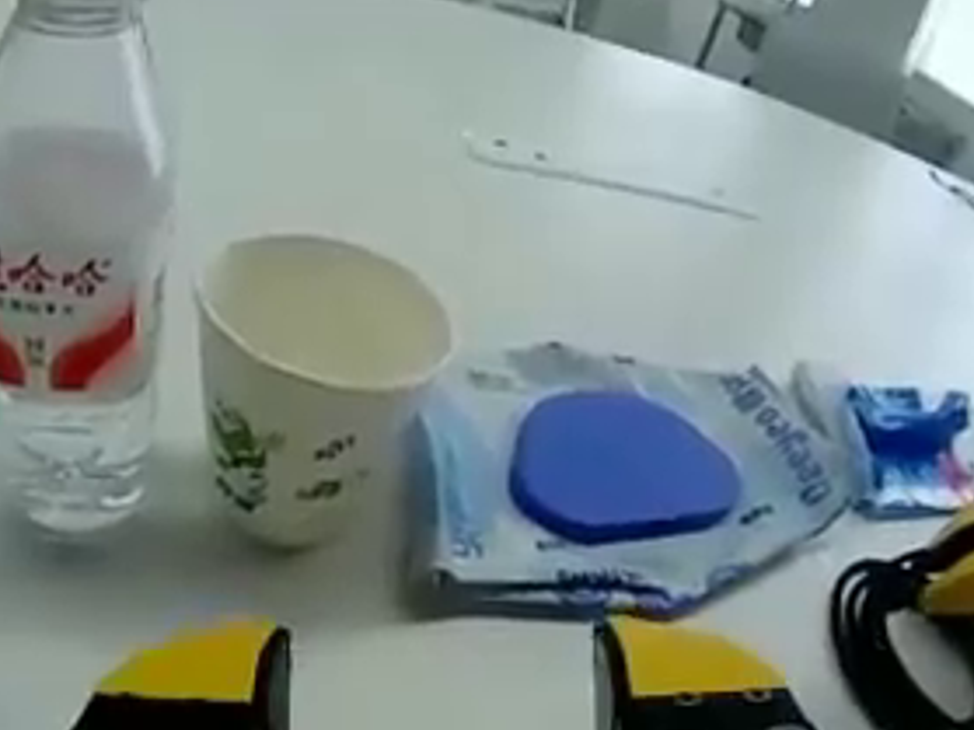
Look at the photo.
<question>Which one is farther, camera-wise: the paper cup or the blue disc?</question>
<answer>The blue disc</answer>
<question>If you measured the paper cup with a tape, what would you get along its longest side?</question>
<answer>About 9 centimetres</answer>
